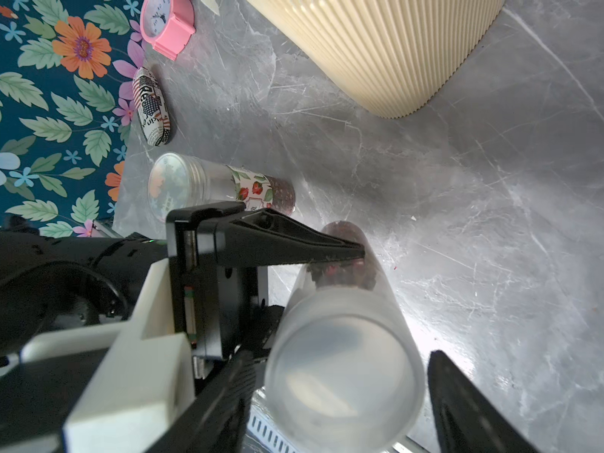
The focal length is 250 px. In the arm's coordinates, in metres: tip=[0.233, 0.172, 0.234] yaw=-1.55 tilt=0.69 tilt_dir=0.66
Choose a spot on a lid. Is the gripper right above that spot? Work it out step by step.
Lid: at (171, 186)
Going straight down, the gripper lands at: (419, 282)
Offset right in the picture ≈ -0.201 m
Offset up in the picture ≈ 0.091 m
Picture right, in the arm's axes = (cos(yaw), sin(yaw)) = (cos(-1.55), sin(-1.55)) = (0.021, -1.000)
Picture up, in the arm's axes = (-sin(yaw), cos(yaw)) = (1.000, 0.021)
Move = offset right * picture right + offset up * picture up = -0.201 * (0.021, -1.000) + 0.091 * (1.000, 0.021) = (0.087, 0.203) m
Target = tip + move = (0.233, 0.172) + (0.087, 0.203) = (0.320, 0.375) m
Distance to move = sqrt(0.087^2 + 0.203^2) = 0.221 m
Lined up (within 0.02 m)? 0.221 >= 0.02, so no
